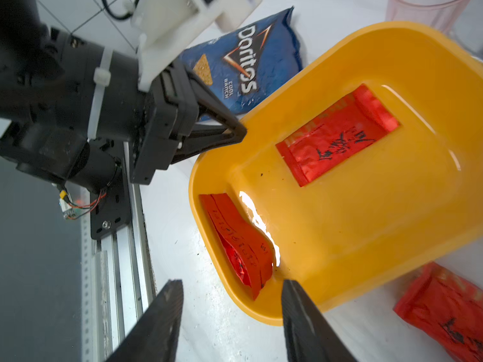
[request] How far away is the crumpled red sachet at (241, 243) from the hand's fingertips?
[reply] 128 mm
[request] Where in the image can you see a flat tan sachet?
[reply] no flat tan sachet in this image
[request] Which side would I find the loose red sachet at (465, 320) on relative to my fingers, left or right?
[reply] right
